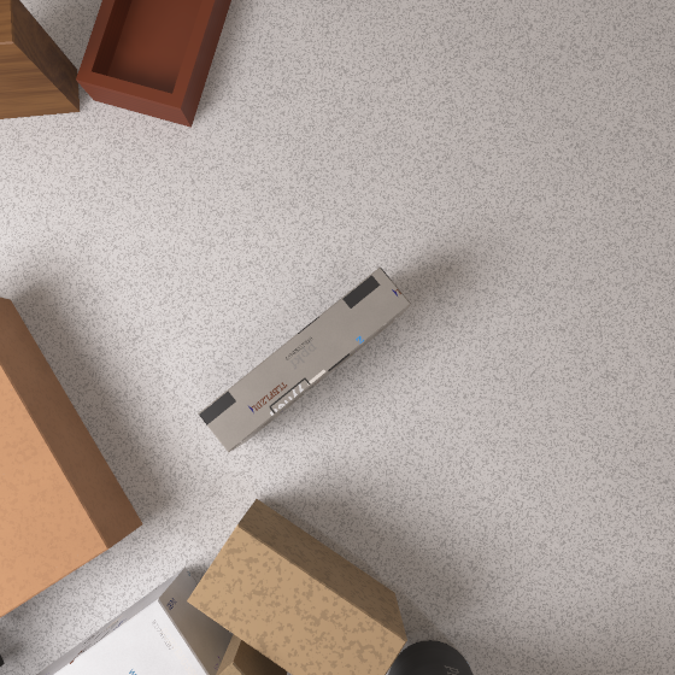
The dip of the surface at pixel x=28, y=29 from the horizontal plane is 90 degrees.
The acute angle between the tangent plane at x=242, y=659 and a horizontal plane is 90 degrees.
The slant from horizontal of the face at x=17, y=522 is 0 degrees.
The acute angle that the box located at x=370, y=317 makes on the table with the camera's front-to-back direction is 54 degrees.
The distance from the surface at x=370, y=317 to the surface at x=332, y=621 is 16 centimetres.
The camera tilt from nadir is 5 degrees.
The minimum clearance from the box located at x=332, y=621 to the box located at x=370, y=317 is 4 centimetres.
